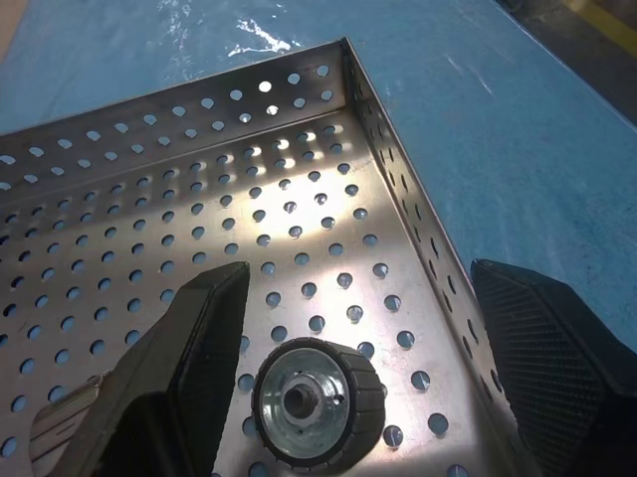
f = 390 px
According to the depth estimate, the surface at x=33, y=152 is 196 mm from the camera.
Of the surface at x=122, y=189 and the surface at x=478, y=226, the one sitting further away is the surface at x=122, y=189.
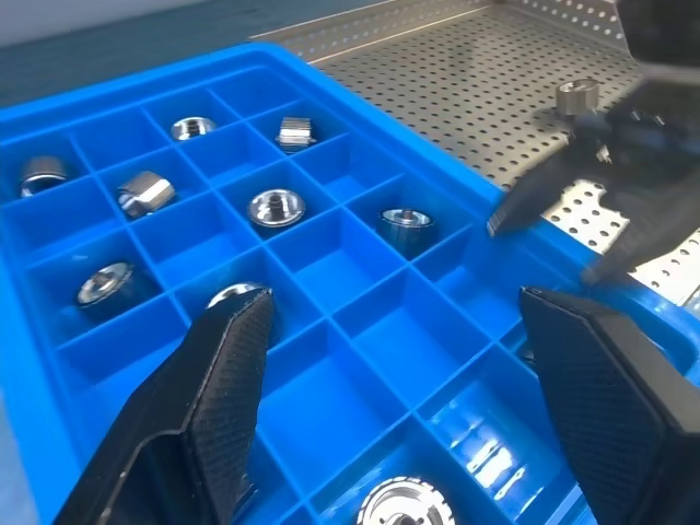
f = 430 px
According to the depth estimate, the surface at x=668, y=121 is 181 mm from the camera.
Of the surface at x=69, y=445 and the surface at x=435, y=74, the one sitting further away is the surface at x=435, y=74.
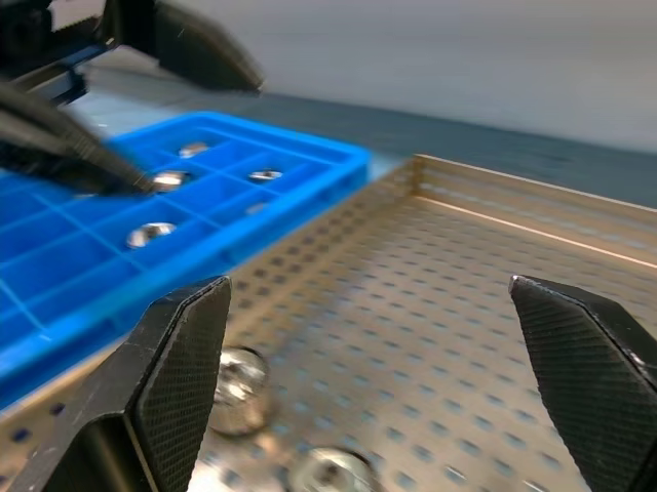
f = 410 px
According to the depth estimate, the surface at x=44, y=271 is 254 mm from the camera.
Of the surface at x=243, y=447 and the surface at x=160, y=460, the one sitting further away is the surface at x=243, y=447.
